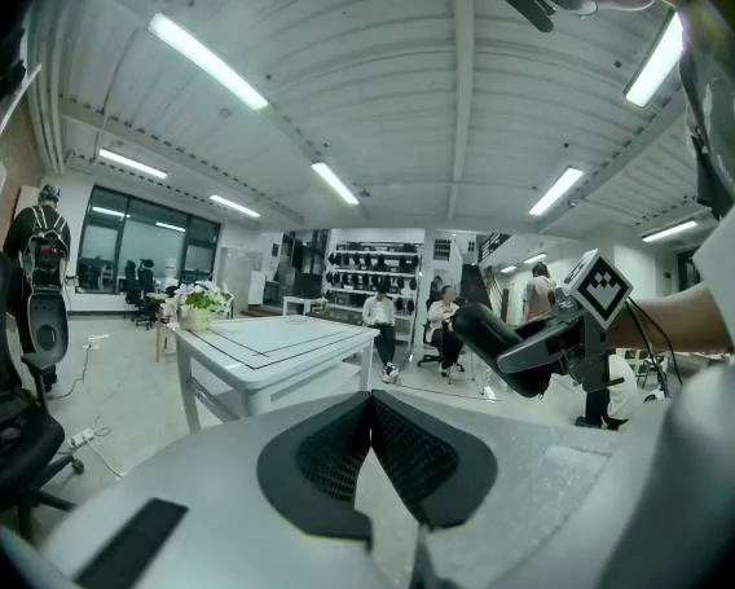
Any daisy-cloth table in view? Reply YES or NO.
NO.
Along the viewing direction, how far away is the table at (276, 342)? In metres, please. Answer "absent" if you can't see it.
The table at (276, 342) is at a depth of 0.64 m.
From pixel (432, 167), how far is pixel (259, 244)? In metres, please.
The 3D distance between pixel (432, 167) and pixel (259, 244) comes to 5.13 m.
